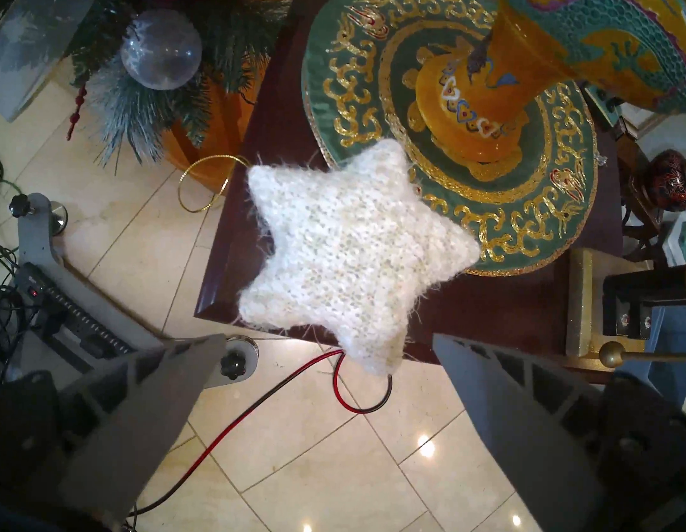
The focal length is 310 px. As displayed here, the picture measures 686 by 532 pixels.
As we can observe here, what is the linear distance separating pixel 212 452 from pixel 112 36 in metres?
0.90

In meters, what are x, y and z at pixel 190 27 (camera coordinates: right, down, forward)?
(-0.144, -0.227, 0.249)

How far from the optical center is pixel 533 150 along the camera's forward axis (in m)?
0.23

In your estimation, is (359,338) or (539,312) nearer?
(359,338)

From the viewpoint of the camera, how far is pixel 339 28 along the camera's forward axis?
0.644 ft

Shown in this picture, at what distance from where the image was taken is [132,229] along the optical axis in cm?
77.9

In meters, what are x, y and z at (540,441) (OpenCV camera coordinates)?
(0.043, 0.038, 0.061)

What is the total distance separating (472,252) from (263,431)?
2.718 feet

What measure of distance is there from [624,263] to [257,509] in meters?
0.98

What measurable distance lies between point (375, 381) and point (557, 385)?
860 mm

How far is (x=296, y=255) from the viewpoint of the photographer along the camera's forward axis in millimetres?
137

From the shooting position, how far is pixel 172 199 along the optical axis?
813 mm

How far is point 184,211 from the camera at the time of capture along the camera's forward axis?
2.679 ft

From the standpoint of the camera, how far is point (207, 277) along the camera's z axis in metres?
0.17

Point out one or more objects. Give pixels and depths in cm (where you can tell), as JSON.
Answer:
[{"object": "white star ornament", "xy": [350, 251], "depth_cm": 13.4}, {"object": "green-and-gold plate", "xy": [337, 89], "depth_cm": 19.0}, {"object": "dark wooden cabinet", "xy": [477, 308], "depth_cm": 20.0}, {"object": "yellow vase", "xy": [613, 19]}]

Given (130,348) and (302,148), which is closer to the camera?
(302,148)

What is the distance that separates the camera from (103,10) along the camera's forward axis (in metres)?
0.15

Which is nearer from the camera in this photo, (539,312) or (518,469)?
(518,469)
